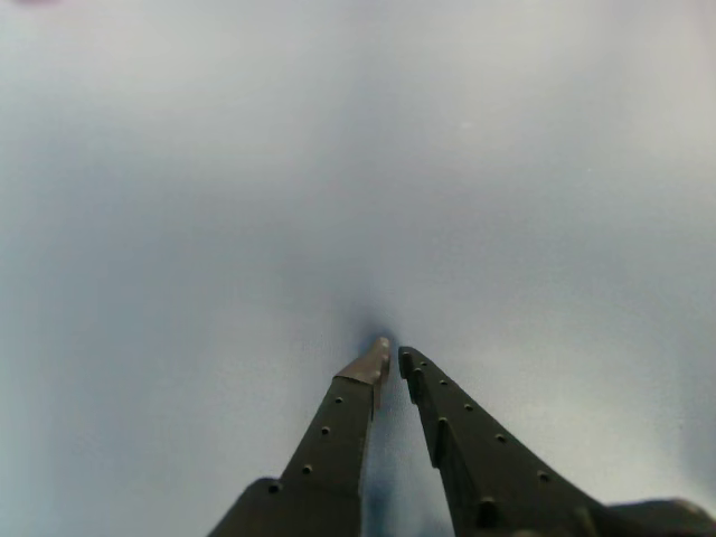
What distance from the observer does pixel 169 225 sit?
0.419ft

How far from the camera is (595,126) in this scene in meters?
0.121

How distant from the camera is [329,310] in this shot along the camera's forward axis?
5.00 inches

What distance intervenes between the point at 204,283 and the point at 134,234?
0.040 meters

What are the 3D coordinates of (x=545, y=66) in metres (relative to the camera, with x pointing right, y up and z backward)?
(0.087, 0.090, -0.121)

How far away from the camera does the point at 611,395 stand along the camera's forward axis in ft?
0.412

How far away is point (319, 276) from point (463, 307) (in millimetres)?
67

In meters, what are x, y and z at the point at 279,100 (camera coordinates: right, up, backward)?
(-0.032, 0.076, -0.124)

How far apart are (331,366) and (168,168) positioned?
4.68 inches

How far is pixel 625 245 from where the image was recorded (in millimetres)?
123

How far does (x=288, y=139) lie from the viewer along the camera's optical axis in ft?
0.410

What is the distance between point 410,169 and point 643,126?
0.107 meters

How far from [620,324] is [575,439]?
0.057 meters

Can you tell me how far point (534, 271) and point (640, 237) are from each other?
50 millimetres

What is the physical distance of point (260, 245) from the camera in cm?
12.7

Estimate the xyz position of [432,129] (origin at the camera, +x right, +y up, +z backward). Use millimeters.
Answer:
(37, 62, -123)

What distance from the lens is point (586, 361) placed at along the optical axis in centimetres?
12.5

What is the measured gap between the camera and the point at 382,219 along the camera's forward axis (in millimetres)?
125
